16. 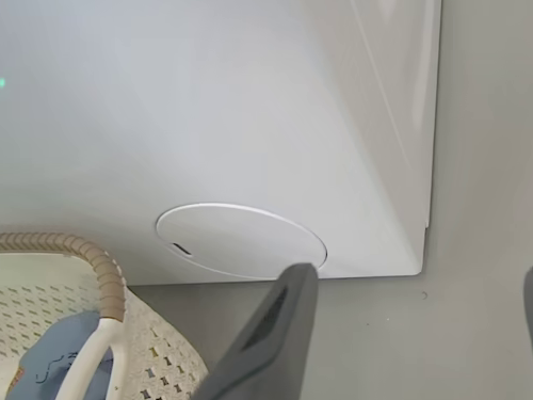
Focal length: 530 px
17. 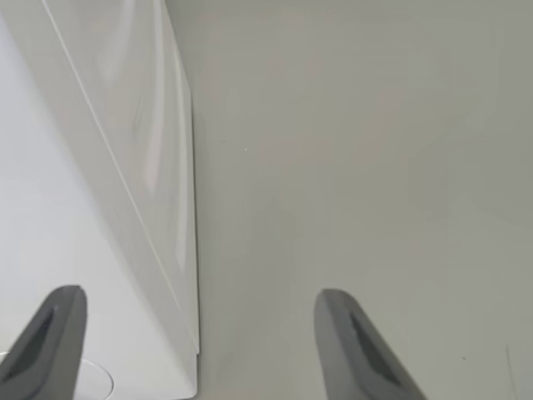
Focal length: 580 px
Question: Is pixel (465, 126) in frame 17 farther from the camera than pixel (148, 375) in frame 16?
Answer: yes

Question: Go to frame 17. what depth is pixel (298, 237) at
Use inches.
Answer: 20.9 inches

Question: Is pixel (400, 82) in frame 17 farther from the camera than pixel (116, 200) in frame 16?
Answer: yes

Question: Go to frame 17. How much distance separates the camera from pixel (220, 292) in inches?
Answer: 19.8 inches

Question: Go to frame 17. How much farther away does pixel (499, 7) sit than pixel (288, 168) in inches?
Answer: 4.3 inches

